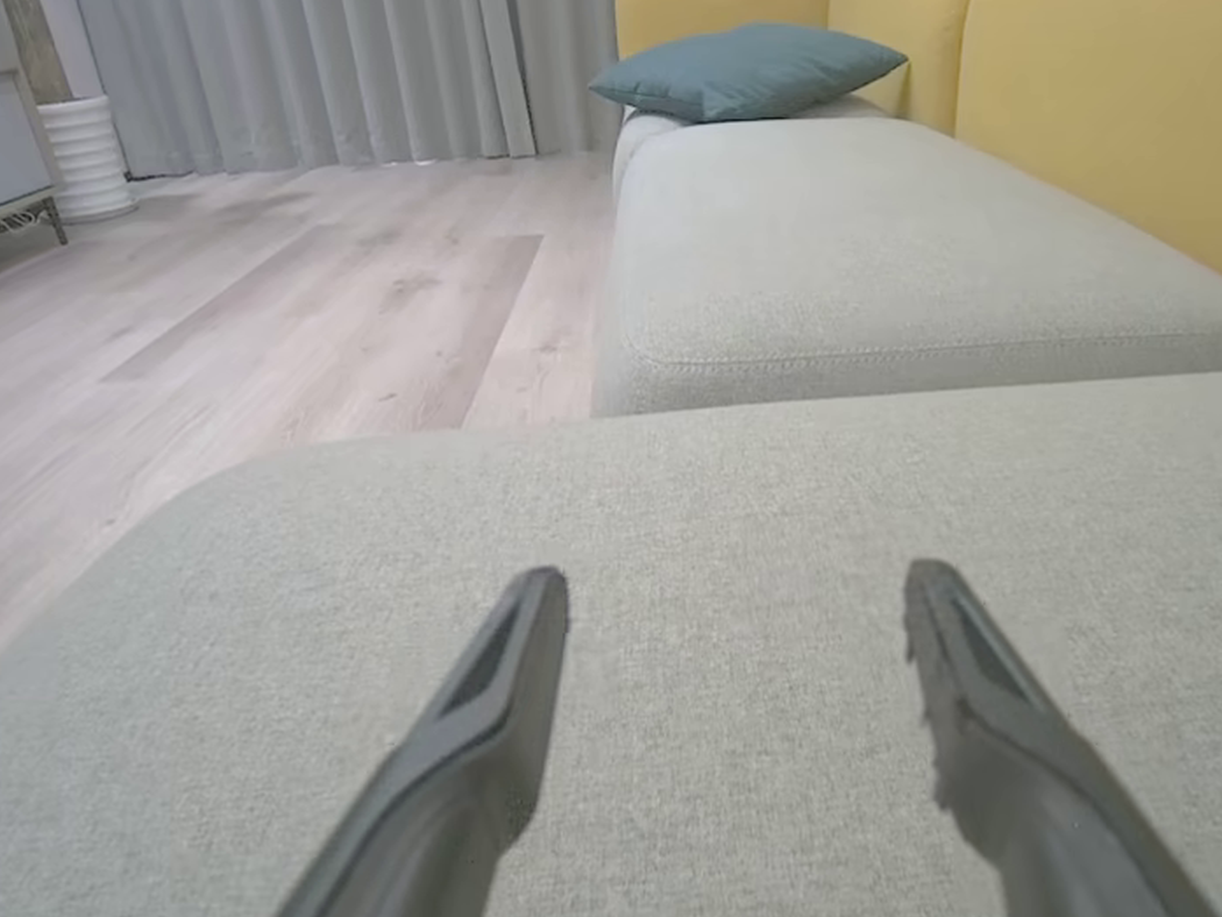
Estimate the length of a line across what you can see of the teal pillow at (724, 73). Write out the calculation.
Real size ≈ 65.5 cm
Edges: (591, 84), (906, 59)
Size in the image = sqrt((906 - 591)^2 + (84 - 59)^2) = 316 px
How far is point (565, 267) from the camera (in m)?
2.07
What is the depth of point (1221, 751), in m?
0.24
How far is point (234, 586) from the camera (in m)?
0.35
